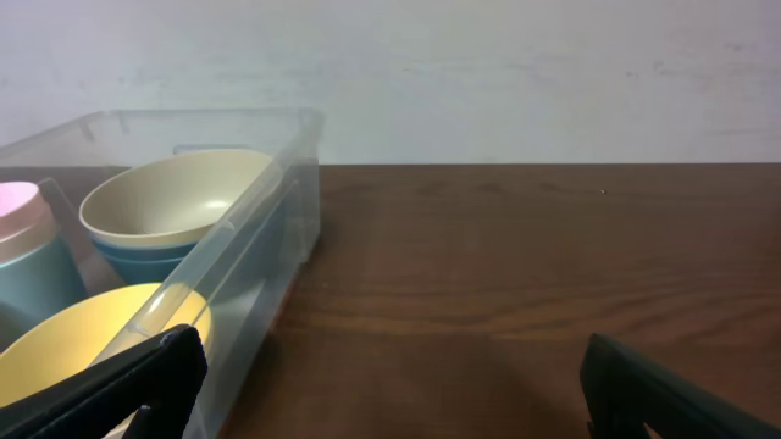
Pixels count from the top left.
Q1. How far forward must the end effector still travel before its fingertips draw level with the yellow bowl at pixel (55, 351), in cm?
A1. 11.9

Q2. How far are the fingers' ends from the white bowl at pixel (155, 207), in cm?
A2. 38.8

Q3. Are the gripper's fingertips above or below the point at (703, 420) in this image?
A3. above

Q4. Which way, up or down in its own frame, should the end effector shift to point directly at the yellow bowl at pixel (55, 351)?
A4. down

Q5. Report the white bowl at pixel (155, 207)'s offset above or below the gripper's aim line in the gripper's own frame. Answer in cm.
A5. down by 8.6

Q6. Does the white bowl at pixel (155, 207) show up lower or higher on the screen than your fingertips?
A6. higher

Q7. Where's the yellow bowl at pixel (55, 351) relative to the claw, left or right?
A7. left

